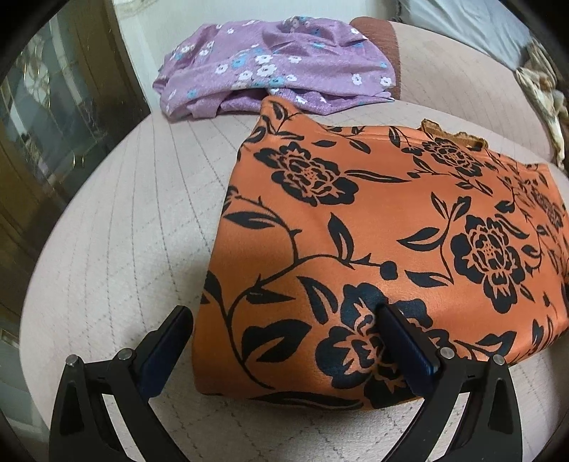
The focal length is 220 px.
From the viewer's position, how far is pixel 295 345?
0.083m

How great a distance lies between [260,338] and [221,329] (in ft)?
0.060

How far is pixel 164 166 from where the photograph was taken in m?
0.247

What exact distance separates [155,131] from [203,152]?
0.695ft

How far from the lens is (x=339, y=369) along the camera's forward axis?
78 mm

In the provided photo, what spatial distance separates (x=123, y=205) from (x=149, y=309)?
157mm

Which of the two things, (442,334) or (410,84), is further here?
(410,84)

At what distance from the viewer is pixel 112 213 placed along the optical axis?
8.18 inches

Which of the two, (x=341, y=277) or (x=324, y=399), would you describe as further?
(x=341, y=277)

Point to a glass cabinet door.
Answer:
(46, 117)

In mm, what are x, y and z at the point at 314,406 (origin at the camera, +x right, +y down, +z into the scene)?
(14, 72, 77)

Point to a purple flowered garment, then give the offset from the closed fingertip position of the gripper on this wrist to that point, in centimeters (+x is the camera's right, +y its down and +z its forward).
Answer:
(277, 64), offset (-0.9, -30.0, 11.2)

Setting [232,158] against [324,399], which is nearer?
[324,399]

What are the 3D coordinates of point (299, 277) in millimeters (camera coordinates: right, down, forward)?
(7, 16, 102)

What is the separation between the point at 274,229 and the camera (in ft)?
0.379

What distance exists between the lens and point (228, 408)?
9.4 centimetres

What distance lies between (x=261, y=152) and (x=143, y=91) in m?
0.959

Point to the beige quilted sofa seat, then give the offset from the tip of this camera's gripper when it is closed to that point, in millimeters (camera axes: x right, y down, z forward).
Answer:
(117, 227), offset (-184, -52, 60)

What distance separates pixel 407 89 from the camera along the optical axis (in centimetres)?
33.6

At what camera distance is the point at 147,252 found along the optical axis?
16.4 centimetres
